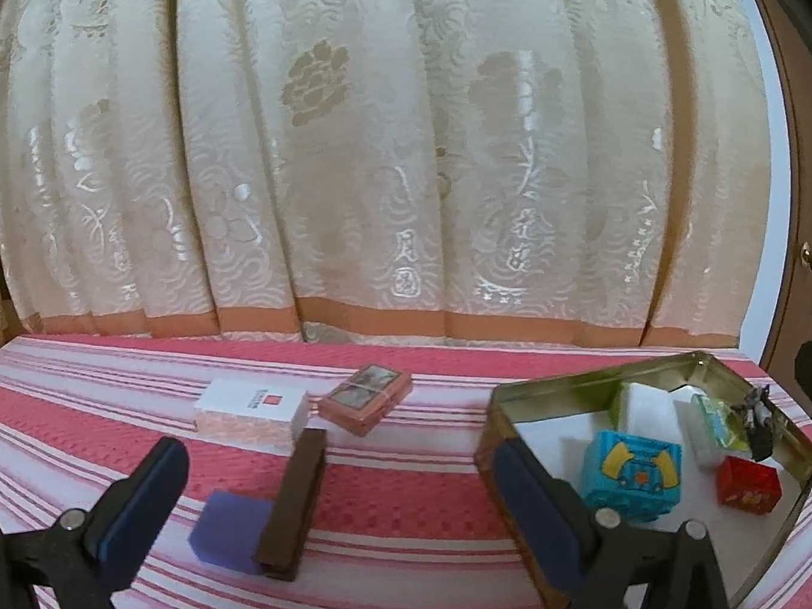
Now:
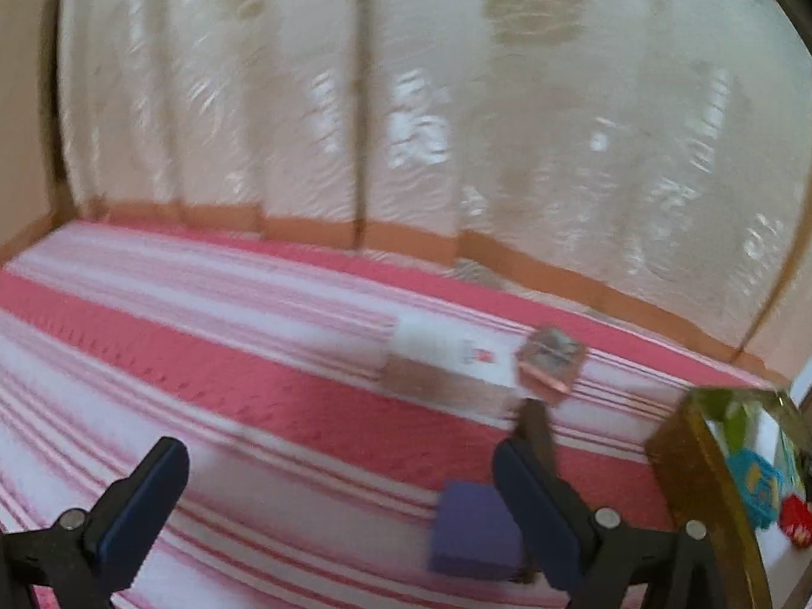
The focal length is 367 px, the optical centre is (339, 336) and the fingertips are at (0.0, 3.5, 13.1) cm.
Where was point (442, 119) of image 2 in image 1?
[249, 210]
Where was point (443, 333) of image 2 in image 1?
[242, 387]
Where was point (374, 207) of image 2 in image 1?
[218, 297]
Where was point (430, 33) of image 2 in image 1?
[220, 142]
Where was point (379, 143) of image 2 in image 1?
[208, 242]
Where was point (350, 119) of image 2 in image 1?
[187, 228]
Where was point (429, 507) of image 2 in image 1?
[198, 513]
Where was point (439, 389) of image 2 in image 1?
[235, 431]
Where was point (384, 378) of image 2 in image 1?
[199, 428]
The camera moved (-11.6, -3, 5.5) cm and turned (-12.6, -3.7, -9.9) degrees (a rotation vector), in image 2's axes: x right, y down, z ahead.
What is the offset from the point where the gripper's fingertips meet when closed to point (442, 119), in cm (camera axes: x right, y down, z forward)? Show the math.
Match in image 1: (249, 210)
Lens distortion: too large to triangulate
Depth by eye ≈ 23.3 cm
Right of the camera ≈ 7.7 cm
Down from the camera ≈ -16.2 cm
Offset = (right, down, depth) − fingertips = (7.7, -16.2, 23.3) − (0.0, 3.5, 13.1) = (7.7, -19.7, 10.2) cm
Would the fingertips close on that exact spot? no
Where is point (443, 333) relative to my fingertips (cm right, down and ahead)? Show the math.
Match in image 1: (242, 387)
Lens distortion: small
With the camera's turn undone = (242, 387) rotated by (12.6, 3.7, 9.9) degrees = (267, 291)
Disparity in x = 267 − 443 = -176 px
Pixels from centre = 267 − 339 = -72 px
Depth = (focal length × move right − pixels from centre × move ahead) / disparity = (367 × (-11.6) − (-72) × 5.5) / (-176) = (-4257.2 − (-396)) / (-176) = -3861.2 / (-176) = 21.9 cm
Right of the camera ≈ 6.4 cm
Down from the camera ≈ -0.1 cm
Offset = (right, down, depth) − fingertips = (6.4, -0.1, 21.9) − (0.0, 3.5, 13.1) = (6.4, -3.6, 8.8) cm
Would the fingertips close on that exact spot? no
